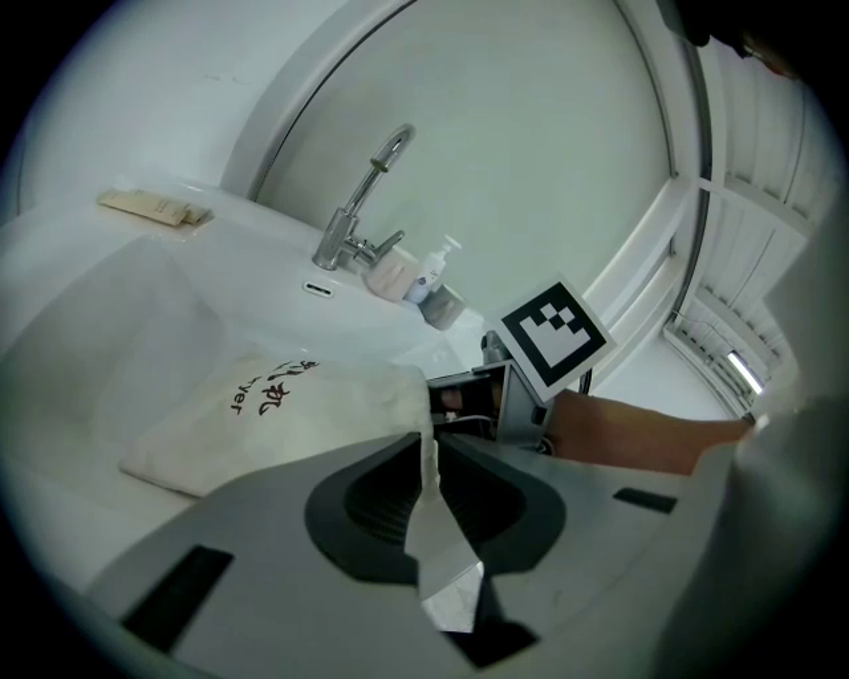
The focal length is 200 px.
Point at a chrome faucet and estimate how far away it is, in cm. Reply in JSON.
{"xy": [340, 239], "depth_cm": 31.0}
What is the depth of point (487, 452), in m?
0.077
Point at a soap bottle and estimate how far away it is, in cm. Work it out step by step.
Location: (434, 263)
Edge pixels: (409, 300), (453, 239)
Apparent size = sqrt((453 - 409)^2 + (300 - 239)^2) = 75 px
Real size ≈ 16.4 cm
Distance = focal length * real size / apparent size = 200 * 16.4 / 75 = 43.7 cm
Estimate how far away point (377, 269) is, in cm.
35.4
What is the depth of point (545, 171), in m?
0.531
